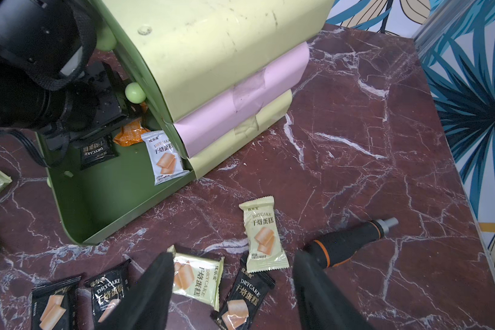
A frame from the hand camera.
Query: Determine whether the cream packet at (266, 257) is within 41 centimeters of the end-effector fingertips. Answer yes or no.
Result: yes
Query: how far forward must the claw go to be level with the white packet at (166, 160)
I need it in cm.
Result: About 21.0 centimeters along the axis.
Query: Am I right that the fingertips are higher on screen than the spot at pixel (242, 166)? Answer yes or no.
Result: No.
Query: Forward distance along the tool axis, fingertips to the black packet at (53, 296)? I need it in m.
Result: About 0.078 meters.
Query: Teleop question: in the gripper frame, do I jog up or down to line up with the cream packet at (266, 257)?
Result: In the gripper's frame, the vertical direction toward the cream packet at (266, 257) is down.
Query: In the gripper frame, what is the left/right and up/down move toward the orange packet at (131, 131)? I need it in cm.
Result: Move 16.7 centimeters to the left and 4.1 centimeters down.
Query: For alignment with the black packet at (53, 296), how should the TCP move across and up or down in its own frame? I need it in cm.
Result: Aligning the claw with the black packet at (53, 296) in the gripper's frame takes 21.6 centimeters to the left and 17.2 centimeters down.
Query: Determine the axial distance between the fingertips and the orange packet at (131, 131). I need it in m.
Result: About 0.243 meters, forward only.
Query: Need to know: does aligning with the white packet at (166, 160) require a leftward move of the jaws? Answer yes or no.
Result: yes
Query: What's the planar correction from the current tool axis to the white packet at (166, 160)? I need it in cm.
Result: To line the gripper up with the white packet at (166, 160) in its own frame, it should move 10.6 centimeters to the left and 7.2 centimeters down.
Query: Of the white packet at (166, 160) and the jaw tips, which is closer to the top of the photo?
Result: The white packet at (166, 160) is closer to the top edge than the jaw tips.
